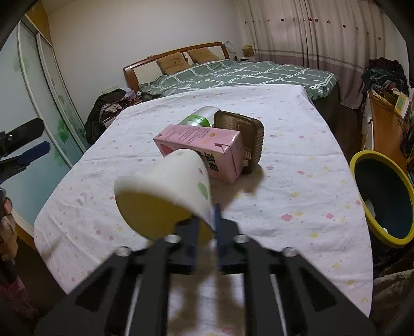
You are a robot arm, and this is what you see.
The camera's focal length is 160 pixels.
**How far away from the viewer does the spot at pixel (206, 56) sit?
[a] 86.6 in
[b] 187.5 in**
[a]

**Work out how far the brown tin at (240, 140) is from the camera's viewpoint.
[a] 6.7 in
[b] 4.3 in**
[a]

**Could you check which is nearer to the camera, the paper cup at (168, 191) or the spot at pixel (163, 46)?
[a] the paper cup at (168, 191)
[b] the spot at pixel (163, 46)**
[a]

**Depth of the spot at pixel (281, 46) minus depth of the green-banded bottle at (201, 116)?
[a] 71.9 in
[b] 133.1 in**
[a]

